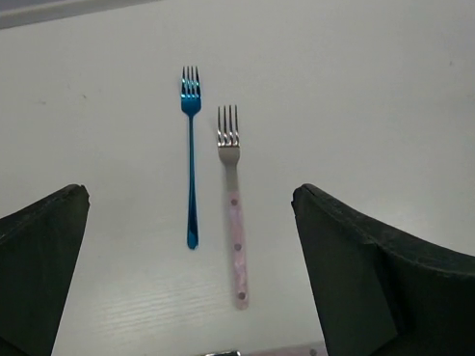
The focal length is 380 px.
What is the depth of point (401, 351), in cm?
7.2
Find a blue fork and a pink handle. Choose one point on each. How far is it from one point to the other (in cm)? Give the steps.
Blue fork: pixel (190, 81), depth: about 46.3 cm
Pink handle: pixel (242, 295), depth: about 36.1 cm
Offset across the image: about 23.0 cm
Depth offset = 46.3 - 36.1 = 10.2 cm
Distance = sqrt(offset across the image^2 + depth offset^2) = sqrt(23.0^2 + 10.2^2) = 25.2 cm
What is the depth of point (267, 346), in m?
0.342
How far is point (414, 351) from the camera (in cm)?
6.8
